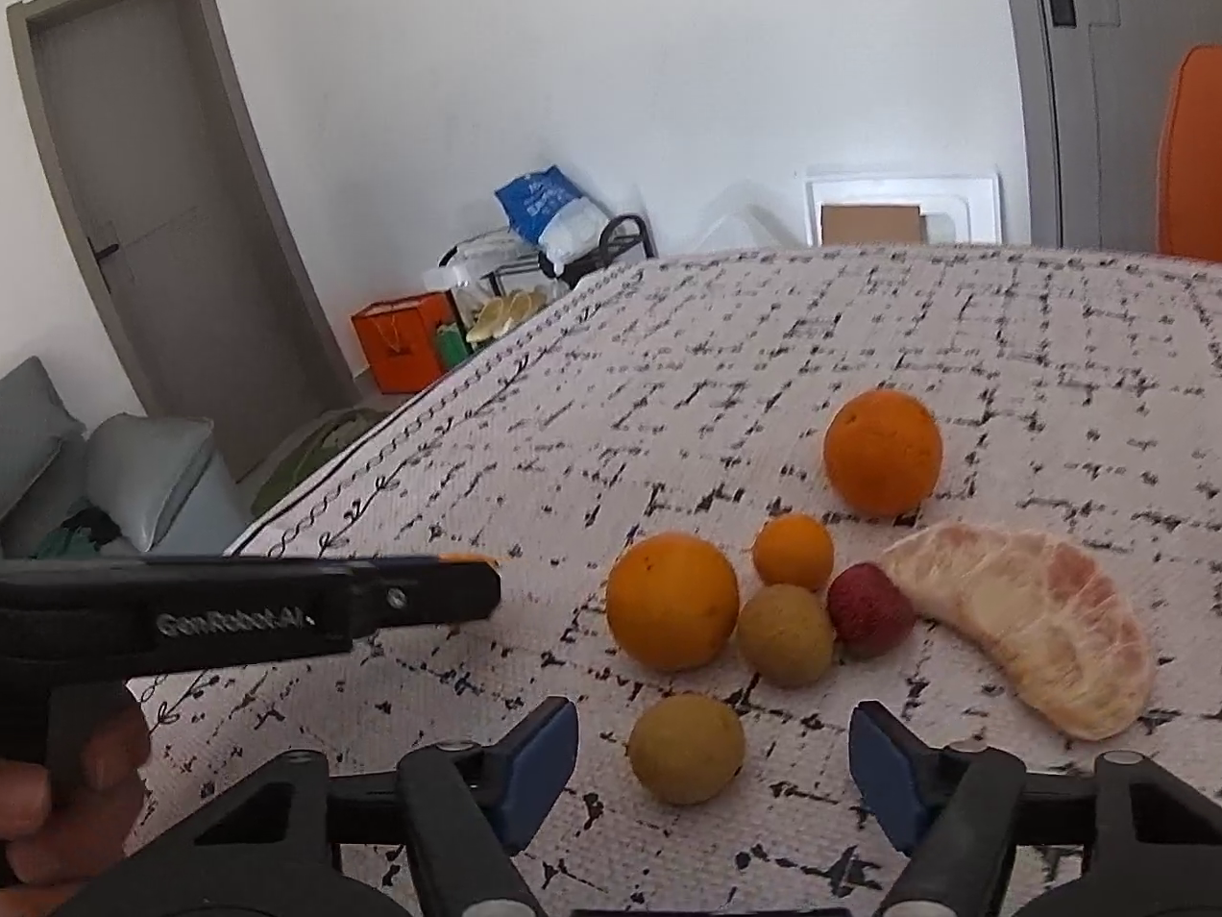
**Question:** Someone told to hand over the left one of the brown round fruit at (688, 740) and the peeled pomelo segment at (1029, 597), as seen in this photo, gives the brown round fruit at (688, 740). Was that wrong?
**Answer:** no

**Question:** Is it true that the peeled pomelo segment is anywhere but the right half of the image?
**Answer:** no

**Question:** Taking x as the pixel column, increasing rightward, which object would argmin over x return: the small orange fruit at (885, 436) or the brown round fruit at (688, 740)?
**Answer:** the brown round fruit

